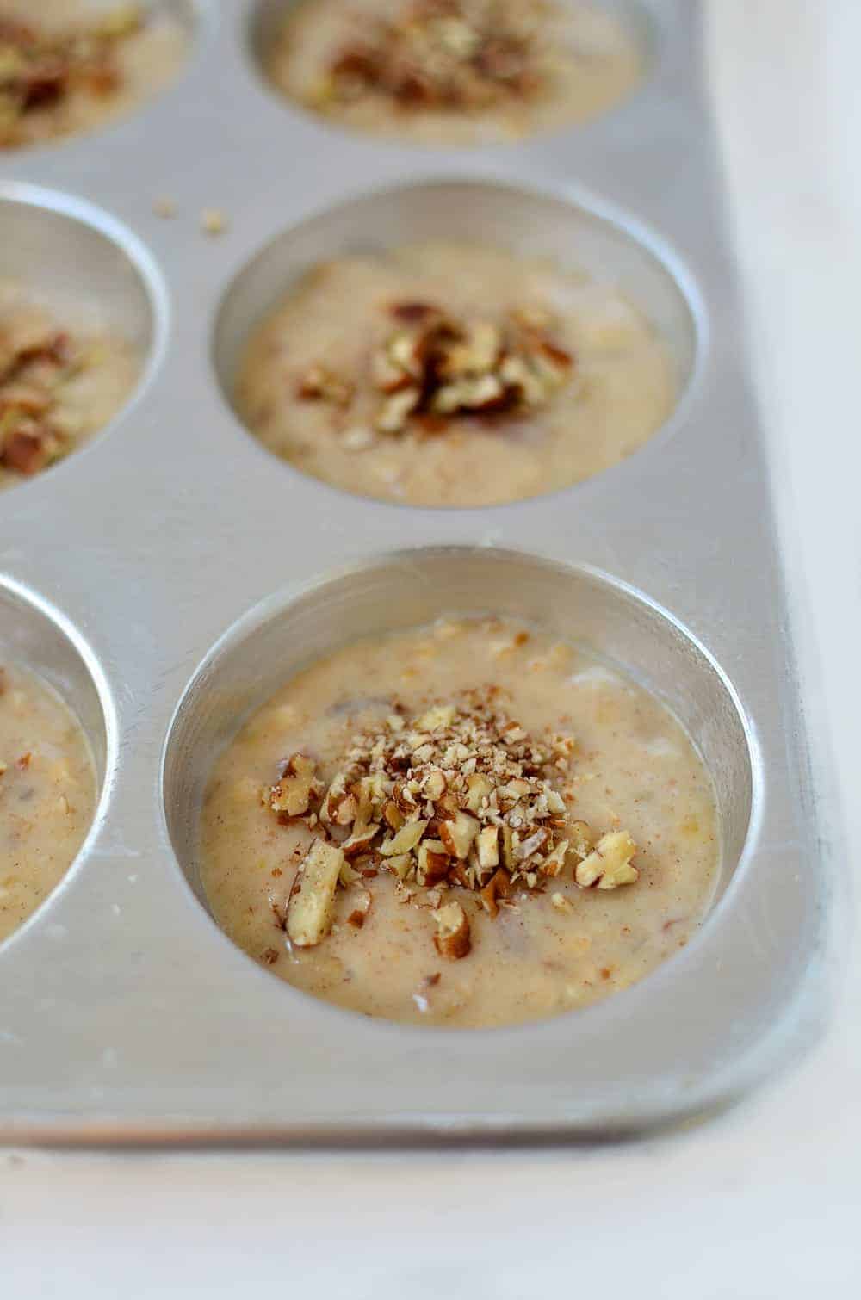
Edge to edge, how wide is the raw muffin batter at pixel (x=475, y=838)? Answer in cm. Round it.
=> 6
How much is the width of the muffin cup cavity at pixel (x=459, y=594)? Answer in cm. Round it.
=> 7
